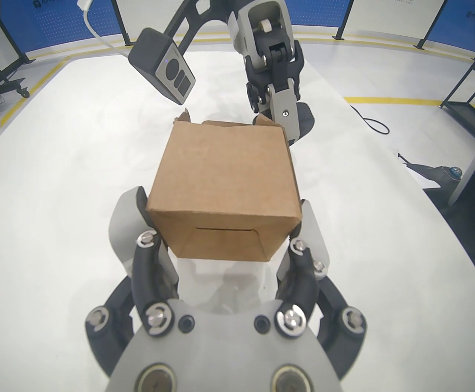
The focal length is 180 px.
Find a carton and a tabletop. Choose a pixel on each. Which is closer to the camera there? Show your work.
Carton: at (226, 163), depth ≈ 10.8 cm
Tabletop: at (66, 178), depth ≈ 20.2 cm
Depths: 10.8 < 20.2
Closer: carton
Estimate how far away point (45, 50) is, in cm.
211.5
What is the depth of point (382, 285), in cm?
14.4
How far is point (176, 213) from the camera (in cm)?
9.1
